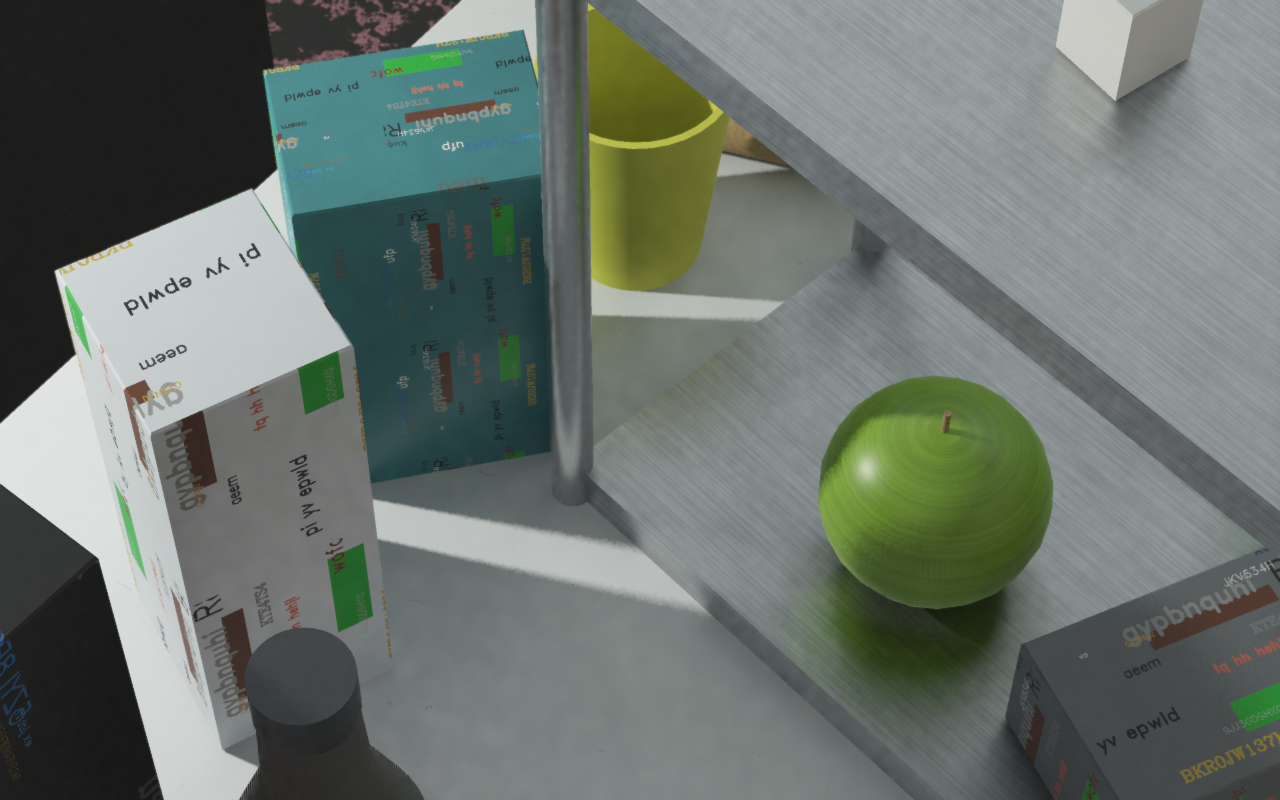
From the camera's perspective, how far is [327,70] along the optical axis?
991 millimetres

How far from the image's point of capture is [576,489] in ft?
3.52

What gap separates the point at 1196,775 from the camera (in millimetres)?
942

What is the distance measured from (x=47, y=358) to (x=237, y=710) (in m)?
0.72

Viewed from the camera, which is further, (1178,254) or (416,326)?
(416,326)

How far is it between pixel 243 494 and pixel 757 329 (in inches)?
10.47

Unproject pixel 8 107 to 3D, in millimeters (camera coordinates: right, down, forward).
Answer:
(-332, -154, 1527)

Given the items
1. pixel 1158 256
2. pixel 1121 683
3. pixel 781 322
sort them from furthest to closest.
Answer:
pixel 781 322 → pixel 1121 683 → pixel 1158 256

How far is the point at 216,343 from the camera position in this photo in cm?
88.4

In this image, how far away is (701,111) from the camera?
1.12 meters

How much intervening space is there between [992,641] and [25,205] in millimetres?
748

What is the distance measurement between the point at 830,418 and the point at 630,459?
0.253ft

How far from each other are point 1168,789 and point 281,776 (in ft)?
1.01

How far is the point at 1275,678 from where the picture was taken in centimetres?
96.3

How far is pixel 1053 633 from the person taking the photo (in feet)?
3.19

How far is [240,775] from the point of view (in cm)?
101.7

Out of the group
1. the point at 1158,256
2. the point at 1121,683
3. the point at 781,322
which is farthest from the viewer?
the point at 781,322

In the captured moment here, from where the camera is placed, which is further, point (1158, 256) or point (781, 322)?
point (781, 322)

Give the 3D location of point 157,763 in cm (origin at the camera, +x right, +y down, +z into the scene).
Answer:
(-16.9, 12.7, 101.9)

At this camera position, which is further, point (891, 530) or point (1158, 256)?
point (891, 530)

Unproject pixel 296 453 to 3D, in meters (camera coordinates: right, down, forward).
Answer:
(-0.108, 0.017, 0.910)

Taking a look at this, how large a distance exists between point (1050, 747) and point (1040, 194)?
0.828ft

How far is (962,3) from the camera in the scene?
838 mm
